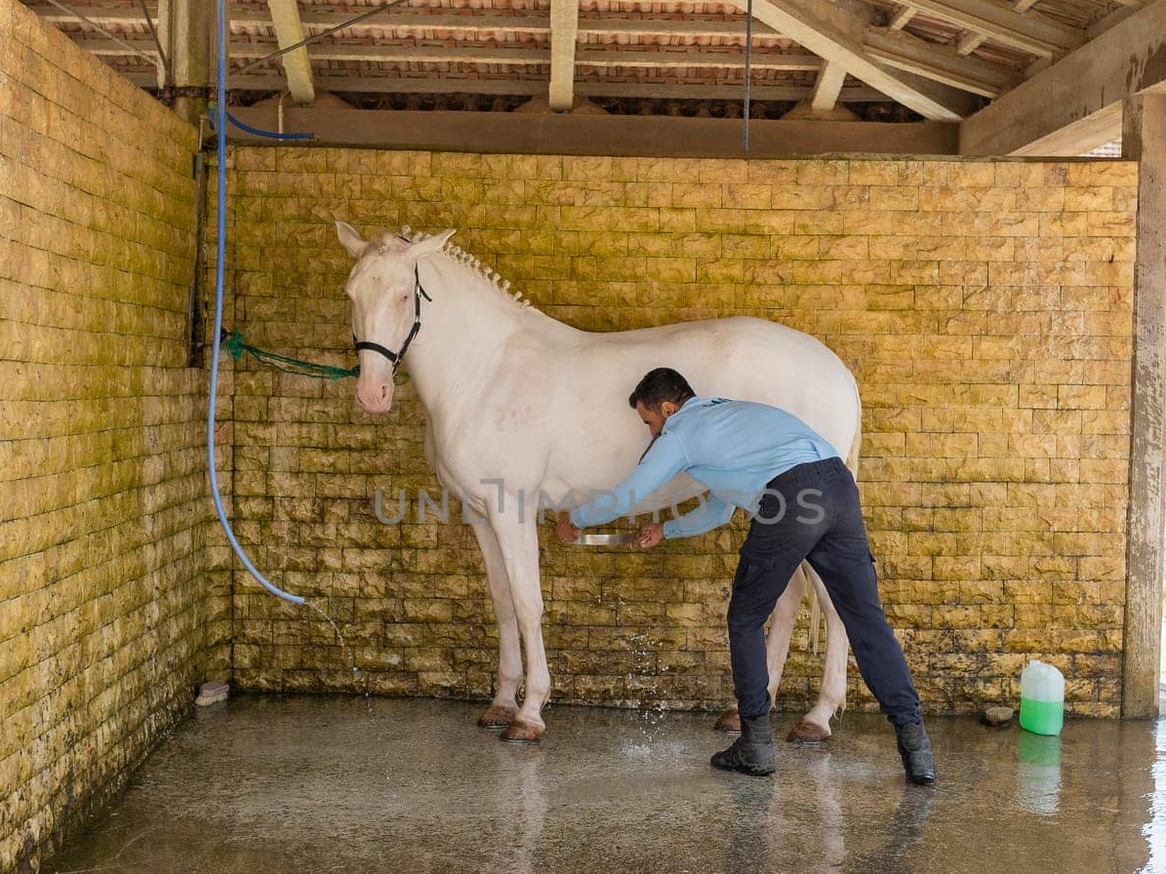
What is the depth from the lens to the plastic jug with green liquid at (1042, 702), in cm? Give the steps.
Edges: (1043, 662), (1041, 735)
Actual size parallel to the image plane: about 31.6 cm
Apparent size = sqrt((1043 - 1041)^2 + (735 - 662)^2) = 73 px
Focal length: about 1370 px
Distance from the camera = focal length * actual size / apparent size = 1370 * 31.6 / 73 = 593.0 cm
